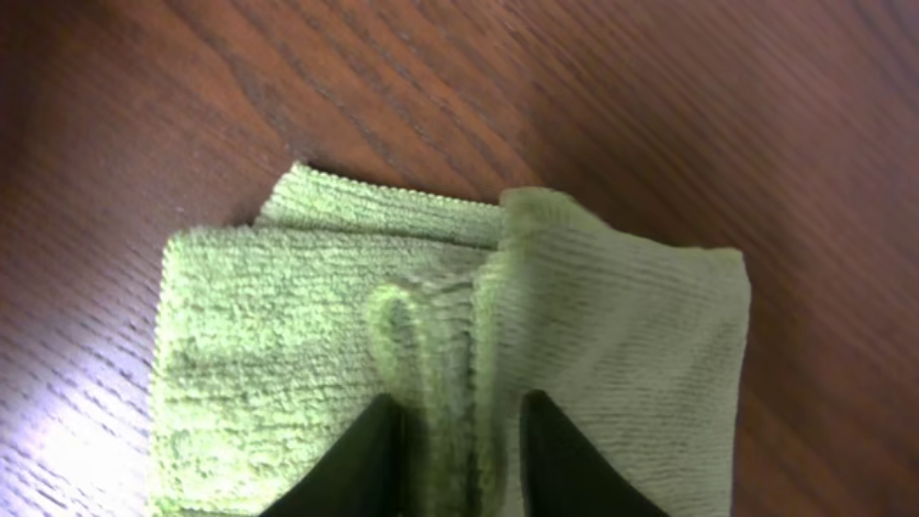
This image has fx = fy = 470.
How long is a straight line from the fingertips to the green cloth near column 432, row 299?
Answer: 3.1 cm
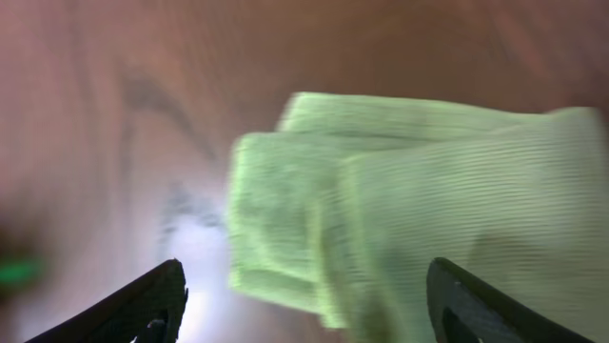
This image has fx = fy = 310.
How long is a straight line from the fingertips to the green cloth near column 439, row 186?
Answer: 8.5 cm
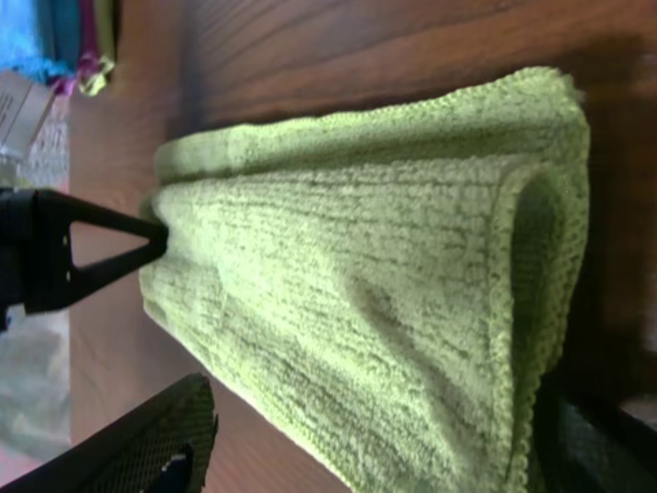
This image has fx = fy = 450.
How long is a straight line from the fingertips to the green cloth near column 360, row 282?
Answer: 2.8 cm
